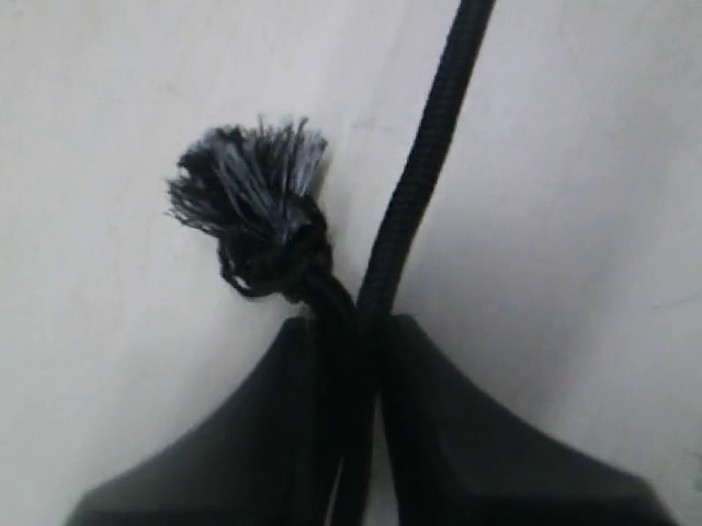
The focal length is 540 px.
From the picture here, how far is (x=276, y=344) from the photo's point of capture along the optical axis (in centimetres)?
10.1

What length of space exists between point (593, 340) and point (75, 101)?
0.144 m

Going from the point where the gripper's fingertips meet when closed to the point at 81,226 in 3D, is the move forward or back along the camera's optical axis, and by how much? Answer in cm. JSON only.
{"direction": "forward", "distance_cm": 2.6}

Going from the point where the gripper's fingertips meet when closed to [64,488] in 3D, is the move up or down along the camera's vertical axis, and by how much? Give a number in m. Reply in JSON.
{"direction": "down", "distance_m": 0.035}

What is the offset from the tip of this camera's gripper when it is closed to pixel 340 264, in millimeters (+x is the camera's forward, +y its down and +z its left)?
(13, -25, 4)

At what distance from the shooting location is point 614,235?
121 millimetres

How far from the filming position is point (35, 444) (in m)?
0.147

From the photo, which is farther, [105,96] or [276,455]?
[105,96]

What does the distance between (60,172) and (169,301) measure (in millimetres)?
46

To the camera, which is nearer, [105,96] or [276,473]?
[276,473]

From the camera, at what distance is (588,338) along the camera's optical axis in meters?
0.122

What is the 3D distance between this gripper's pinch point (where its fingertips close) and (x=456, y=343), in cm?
2.6

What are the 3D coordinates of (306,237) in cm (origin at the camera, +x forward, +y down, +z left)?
(12.0, 0.0, 1.0)

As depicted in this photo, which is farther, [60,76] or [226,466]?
[60,76]

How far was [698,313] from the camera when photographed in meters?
0.118

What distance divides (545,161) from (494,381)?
5.2 centimetres

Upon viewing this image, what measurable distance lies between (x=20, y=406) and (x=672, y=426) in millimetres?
163

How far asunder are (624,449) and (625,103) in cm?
7.7

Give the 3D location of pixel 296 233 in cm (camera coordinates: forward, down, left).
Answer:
(11.9, -0.1, 1.2)

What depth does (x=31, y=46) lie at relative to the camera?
148 mm

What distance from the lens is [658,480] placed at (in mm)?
120

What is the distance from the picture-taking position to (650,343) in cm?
12.0

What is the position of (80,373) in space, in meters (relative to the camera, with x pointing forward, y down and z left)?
(0.145, 0.036, 0.071)

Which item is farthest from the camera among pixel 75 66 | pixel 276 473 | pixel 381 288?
pixel 75 66

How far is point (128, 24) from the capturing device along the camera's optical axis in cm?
14.4

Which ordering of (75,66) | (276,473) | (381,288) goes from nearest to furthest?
(276,473)
(381,288)
(75,66)

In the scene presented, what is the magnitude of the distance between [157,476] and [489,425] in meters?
0.042
